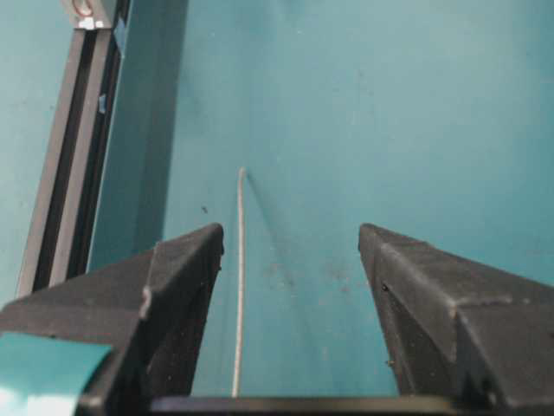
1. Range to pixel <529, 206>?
10.6 in
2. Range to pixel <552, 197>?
10.7 in
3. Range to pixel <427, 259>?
4.2 in
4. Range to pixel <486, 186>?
10.8 in
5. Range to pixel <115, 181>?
11.1 in
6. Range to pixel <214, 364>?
9.5 in
